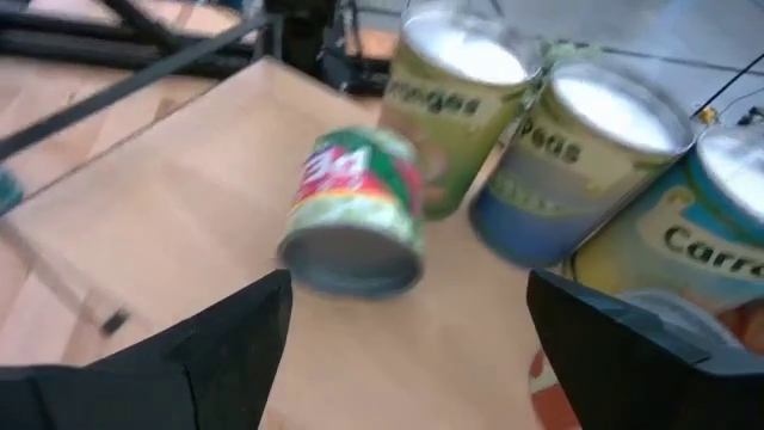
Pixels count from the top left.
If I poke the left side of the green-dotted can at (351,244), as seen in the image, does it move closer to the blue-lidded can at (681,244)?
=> Yes
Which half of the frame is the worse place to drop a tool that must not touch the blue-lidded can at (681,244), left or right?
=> Right
